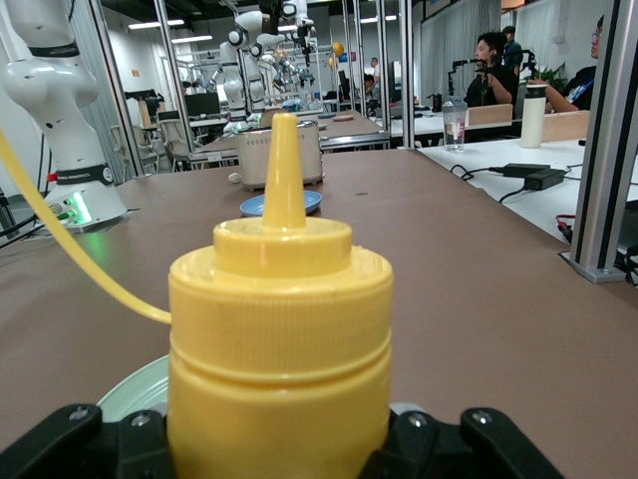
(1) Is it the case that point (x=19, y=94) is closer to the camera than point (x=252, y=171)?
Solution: Yes
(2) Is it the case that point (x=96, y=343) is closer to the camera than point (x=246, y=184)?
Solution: Yes
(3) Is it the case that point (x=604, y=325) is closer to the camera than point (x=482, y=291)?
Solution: Yes
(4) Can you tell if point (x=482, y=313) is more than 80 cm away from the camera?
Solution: No
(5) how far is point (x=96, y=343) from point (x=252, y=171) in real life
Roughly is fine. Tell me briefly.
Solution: The 3D distance between point (x=252, y=171) and point (x=96, y=343) comes to 74 cm.
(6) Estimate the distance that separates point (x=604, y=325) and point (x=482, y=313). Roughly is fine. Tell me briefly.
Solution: The segment joining point (x=604, y=325) and point (x=482, y=313) has a length of 12 cm.
